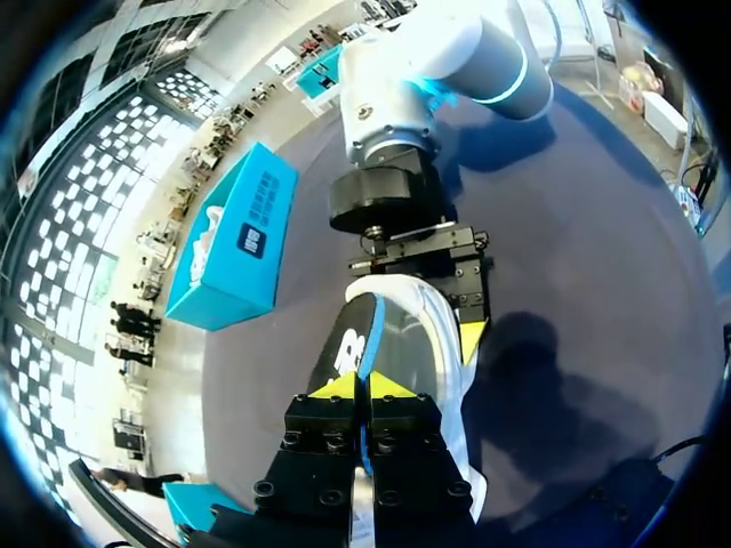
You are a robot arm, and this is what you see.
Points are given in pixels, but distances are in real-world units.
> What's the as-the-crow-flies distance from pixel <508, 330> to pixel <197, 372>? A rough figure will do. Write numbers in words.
Three thousand five hundred twenty-one millimetres
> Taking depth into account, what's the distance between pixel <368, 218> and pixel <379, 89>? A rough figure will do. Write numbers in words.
One hundred forty-four millimetres
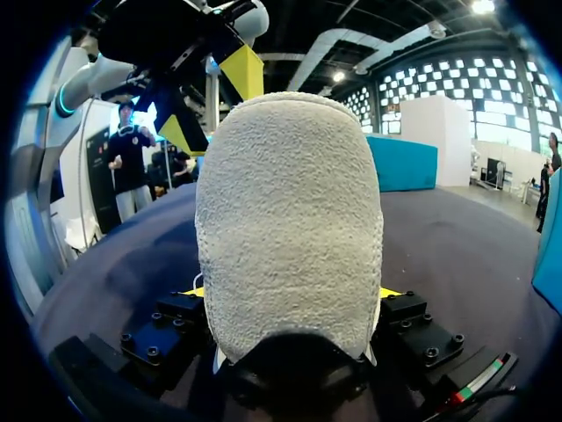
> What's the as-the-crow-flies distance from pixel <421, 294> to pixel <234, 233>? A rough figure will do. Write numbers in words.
One hundred fifty-three millimetres
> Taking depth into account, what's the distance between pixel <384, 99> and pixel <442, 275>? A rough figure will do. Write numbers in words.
Six thousand eight hundred three millimetres
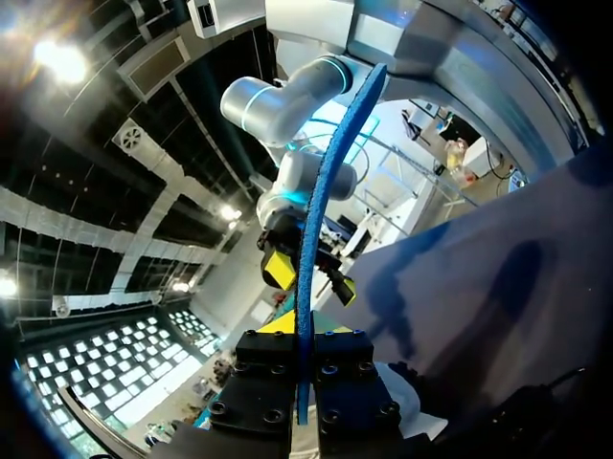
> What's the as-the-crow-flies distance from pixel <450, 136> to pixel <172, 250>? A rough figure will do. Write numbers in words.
Seven thousand three hundred eighty-five millimetres
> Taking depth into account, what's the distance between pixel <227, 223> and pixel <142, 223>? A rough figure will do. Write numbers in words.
Three thousand five hundred eighty-eight millimetres
